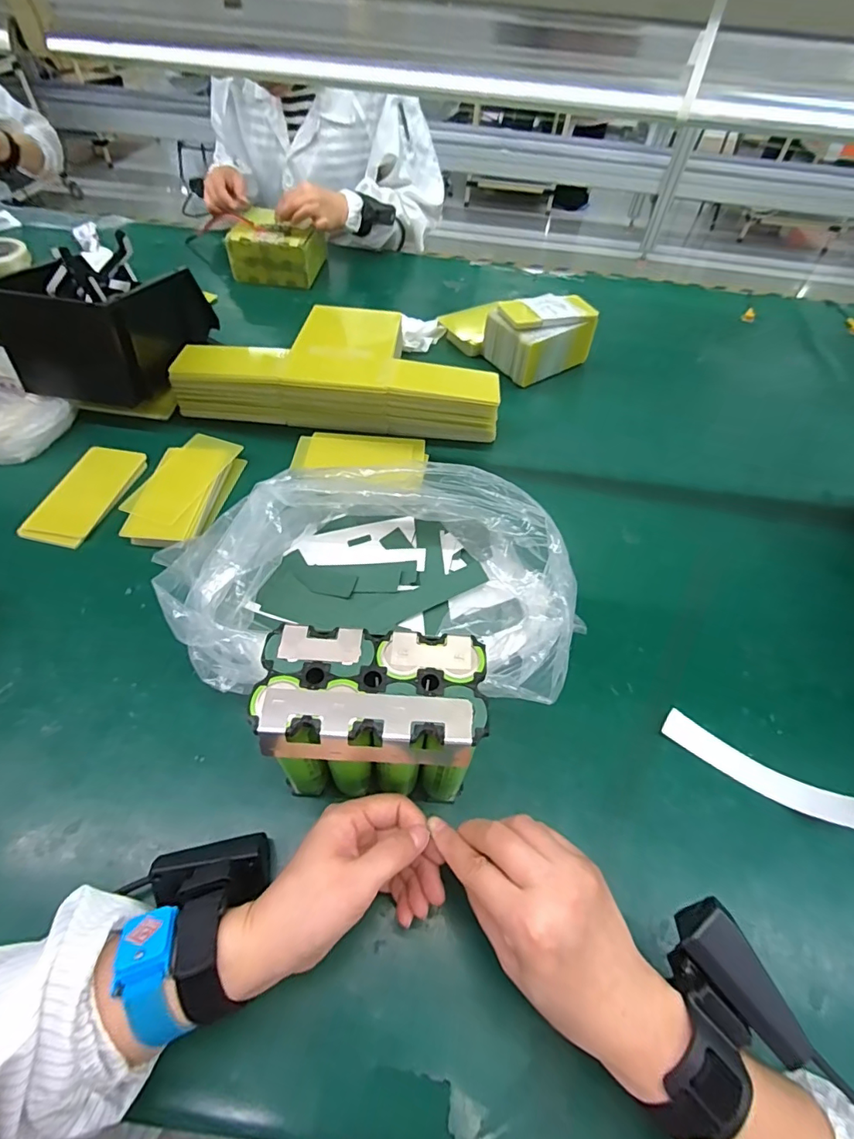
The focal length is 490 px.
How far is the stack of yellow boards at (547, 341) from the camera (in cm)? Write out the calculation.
Opposite edges: (482, 341), (592, 341)
True size: about 17.1 cm
Apparent size = 592 - 482 = 110 px
Depth = focal length * true size / apparent size = 490 * 17.1 / 110 = 76.2 cm
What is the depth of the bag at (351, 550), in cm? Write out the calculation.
Opposite edges: (153, 580), (577, 591)
True size: about 37.6 cm
Apparent size = sqrt((577 - 153)^2 + (591 - 580)^2) = 424 px
Depth = focal length * true size / apparent size = 490 * 37.6 / 424 = 43.5 cm
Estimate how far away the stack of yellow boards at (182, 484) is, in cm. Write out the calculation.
Opposite edges: (225, 440), (141, 546)
True size: about 15.6 cm
Apparent size = sqrt((225 - 141)^2 + (546 - 440)^2) = 135 px
Depth = focal length * true size / apparent size = 490 * 15.6 / 135 = 56.6 cm
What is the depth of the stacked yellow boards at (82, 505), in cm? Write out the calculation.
Opposite edges: (18, 535), (146, 455)
True size: about 17.4 cm
Apparent size = sqrt((146 - 18)^2 + (535 - 455)^2) = 151 px
Depth = focal length * true size / apparent size = 490 * 17.4 / 151 = 56.5 cm
